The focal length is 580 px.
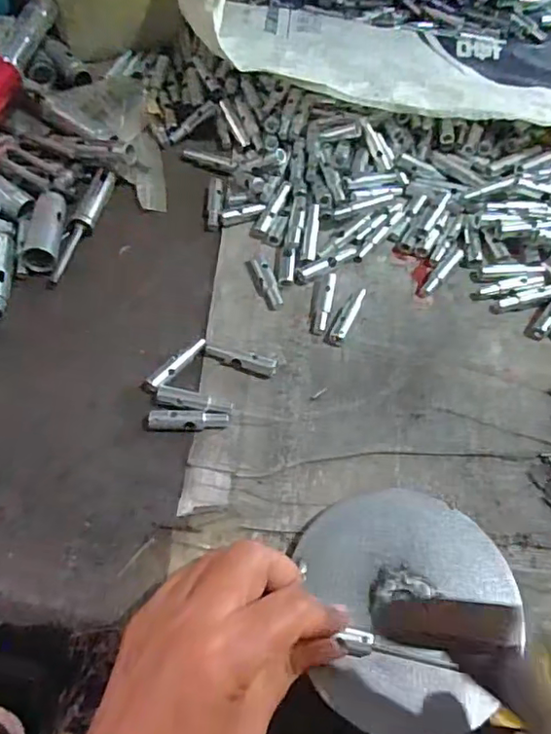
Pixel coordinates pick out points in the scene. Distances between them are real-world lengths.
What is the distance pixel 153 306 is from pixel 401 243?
20.3 cm

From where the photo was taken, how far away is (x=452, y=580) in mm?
323

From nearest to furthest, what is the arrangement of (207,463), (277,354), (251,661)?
(251,661) → (207,463) → (277,354)

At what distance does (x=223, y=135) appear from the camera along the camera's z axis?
0.529 meters

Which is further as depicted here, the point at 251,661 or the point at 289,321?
the point at 289,321

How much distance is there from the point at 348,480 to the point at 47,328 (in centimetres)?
23.6

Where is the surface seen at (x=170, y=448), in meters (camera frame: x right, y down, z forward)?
(-0.067, 0.052, 0.373)

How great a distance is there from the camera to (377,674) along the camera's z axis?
29.9 centimetres

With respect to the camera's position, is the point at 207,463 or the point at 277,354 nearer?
the point at 207,463

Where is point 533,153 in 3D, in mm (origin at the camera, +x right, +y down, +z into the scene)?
(231, -191, 523)

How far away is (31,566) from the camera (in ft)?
1.087

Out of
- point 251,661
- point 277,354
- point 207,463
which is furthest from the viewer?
point 277,354

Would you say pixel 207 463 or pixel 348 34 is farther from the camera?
pixel 348 34

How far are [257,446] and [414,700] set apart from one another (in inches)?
6.45

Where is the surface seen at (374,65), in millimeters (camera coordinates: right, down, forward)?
(90, -275, 534)

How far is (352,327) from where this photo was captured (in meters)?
0.427

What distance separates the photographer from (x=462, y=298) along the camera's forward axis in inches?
17.68

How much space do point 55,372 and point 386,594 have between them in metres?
0.255

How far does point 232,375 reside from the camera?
0.407 meters

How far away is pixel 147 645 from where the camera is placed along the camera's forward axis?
0.889ft

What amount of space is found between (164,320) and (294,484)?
0.513 feet

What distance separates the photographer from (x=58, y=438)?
1.224 feet

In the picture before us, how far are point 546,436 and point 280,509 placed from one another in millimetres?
184
